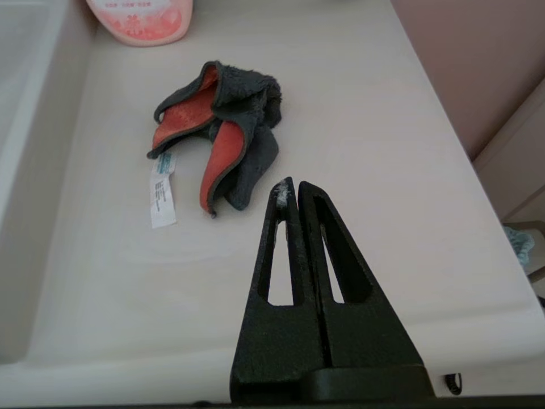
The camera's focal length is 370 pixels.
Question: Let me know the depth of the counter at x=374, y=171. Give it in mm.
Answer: Around 335 mm.

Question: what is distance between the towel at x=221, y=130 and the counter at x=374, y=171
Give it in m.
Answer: Around 0.142 m.

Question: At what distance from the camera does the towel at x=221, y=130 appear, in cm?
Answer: Around 30.9 cm.

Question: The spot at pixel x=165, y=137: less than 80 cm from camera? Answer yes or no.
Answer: Yes.

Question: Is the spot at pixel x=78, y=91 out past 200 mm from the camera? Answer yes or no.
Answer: Yes.

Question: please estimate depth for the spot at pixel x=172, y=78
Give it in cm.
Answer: Around 40.6 cm.

